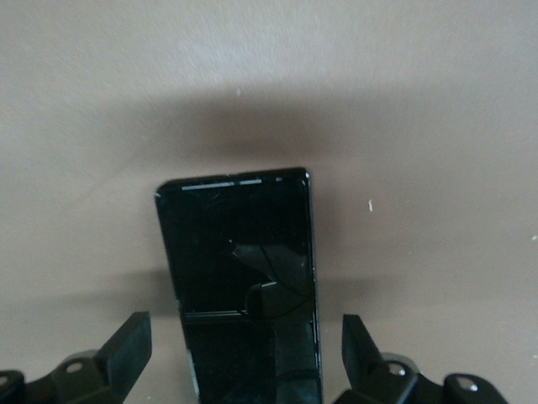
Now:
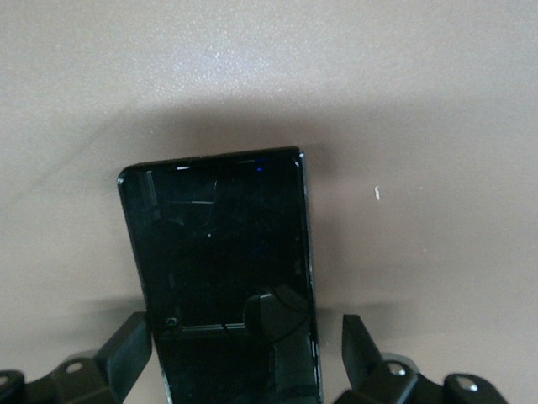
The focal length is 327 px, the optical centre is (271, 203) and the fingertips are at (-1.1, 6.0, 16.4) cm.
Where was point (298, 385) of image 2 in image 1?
[299, 369]
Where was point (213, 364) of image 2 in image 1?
[230, 347]
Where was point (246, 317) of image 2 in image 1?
[248, 305]
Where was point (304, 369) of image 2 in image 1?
[305, 355]
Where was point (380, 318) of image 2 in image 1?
[374, 291]
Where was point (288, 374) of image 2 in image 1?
[289, 359]
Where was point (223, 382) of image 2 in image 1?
[238, 362]
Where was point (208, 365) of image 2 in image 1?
[226, 347]
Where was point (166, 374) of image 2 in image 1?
[191, 353]
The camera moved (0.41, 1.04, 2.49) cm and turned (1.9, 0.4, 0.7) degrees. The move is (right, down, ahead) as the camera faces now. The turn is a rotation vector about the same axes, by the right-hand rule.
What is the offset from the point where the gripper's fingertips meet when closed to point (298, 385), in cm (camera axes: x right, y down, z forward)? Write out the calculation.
In image 1: (299, 369)
Lens distortion: small
With the camera's turn undone = (299, 369) rotated by (-1.9, -0.4, -0.7) degrees = (299, 382)
Disparity in y = 382 − 385 = -3 px, too small to triangulate
Depth ≈ 14.9 cm
Right of the camera = (x − centre x) × depth ÷ focal length = (298 − 271) × 14.9 ÷ 327 = 1.2 cm
Down from the camera = (y − centre y) × depth ÷ focal length = (385 − 203) × 14.9 ÷ 327 = 8.3 cm
From the fingertips = (right, down, depth) − fingertips = (1.2, 8.3, 14.9) − (-1.1, 6.0, 16.4) = (2.3, 2.3, -1.5) cm
Is that point where the fingertips would close? no
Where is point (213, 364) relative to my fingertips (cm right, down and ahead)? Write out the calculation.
In image 1: (230, 347)
Lens distortion: small
With the camera's turn undone = (230, 347) rotated by (-1.9, -0.4, -0.7) degrees = (229, 361)
Disparity in x = 229 − 213 = 16 px
Pixels from centre = 229 − 271 = -42 px
Depth = (focal length × move right − pixels from centre × move ahead) ÷ disparity = (327 × 0.41 − (-42) × 2.49) ÷ 16 = (134.07 − (-104.58)) ÷ 16 = 238.65 ÷ 16 = 14.9 cm
Right of the camera = (x − centre x) × depth ÷ focal length = (213 − 271) × 14.9 ÷ 327 = -2.6 cm
Down from the camera = (y − centre y) × depth ÷ focal length = (364 − 203) × 14.9 ÷ 327 = 7.3 cm
From the fingertips = (right, down, depth) − fingertips = (-2.6, 7.3, 14.9) − (-1.1, 6.0, 16.4) = (-1.5, 1.3, -1.5) cm
Is that point where the fingertips would close? maybe
